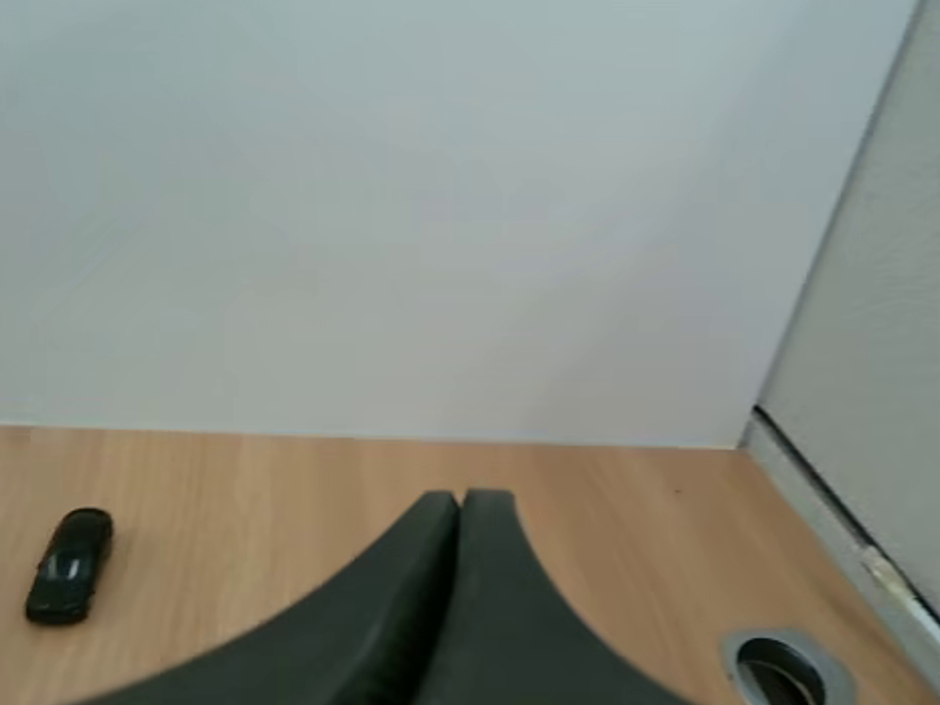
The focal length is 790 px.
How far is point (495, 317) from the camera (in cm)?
55.7
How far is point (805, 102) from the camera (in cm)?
53.7
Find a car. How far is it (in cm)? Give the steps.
Location: (69, 566)
Endpoints: (51, 624), (91, 509)
Size in the image = sqrt((91 - 51)^2 + (624 - 509)^2) = 122 px
Physical size: about 6.3 cm
Distance = focal length * physical size / size in the image = 790 * 6.3 / 122 = 40.8 cm
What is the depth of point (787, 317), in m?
0.624
